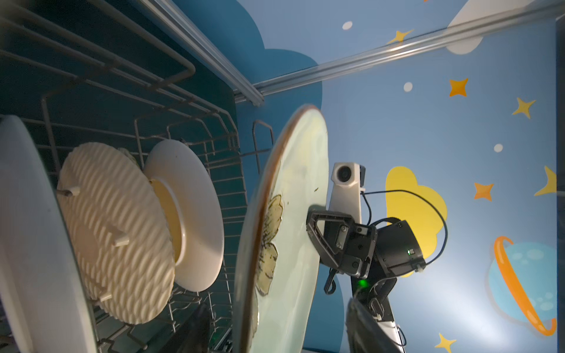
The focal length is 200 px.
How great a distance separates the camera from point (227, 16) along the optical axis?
42.7 centimetres

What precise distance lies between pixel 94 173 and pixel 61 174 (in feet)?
0.198

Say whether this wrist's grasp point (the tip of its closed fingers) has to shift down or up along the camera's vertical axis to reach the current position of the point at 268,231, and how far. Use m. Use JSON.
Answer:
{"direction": "up", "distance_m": 0.031}

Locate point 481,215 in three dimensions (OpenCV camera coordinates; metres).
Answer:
(0.633, 0.053, 0.615)

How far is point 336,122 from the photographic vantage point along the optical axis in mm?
699

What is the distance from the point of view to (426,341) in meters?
0.708

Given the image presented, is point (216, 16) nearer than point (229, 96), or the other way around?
point (216, 16)

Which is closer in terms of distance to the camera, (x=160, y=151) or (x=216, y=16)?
(x=160, y=151)

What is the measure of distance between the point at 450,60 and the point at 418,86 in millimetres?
98

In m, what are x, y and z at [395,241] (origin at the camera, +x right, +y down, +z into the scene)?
(0.175, 0.064, 0.298)

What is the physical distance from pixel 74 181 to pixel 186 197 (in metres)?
0.097

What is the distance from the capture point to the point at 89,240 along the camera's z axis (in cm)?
18.3

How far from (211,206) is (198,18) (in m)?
0.429

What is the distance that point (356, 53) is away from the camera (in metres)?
0.618

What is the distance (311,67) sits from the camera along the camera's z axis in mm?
668

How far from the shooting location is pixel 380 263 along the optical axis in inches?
11.95

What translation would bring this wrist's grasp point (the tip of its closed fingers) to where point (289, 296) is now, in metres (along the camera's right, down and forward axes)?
(0.011, 0.041, 0.103)

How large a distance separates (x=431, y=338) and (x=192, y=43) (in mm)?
1100

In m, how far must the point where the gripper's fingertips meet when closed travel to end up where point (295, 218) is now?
0.097

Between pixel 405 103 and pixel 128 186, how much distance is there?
2.483 ft

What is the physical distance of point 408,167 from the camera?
65.5cm

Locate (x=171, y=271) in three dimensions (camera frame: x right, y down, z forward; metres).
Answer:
(-0.095, 0.062, 0.176)

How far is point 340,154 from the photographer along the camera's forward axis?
710 millimetres

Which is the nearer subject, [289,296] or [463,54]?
[289,296]

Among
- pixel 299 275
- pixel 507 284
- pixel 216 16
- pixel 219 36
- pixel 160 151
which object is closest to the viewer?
pixel 299 275

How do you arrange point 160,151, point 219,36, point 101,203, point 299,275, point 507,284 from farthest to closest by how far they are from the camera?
point 507,284
point 219,36
point 160,151
point 299,275
point 101,203

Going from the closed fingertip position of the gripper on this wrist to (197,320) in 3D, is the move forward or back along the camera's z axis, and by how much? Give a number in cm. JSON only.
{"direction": "back", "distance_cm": 1.8}
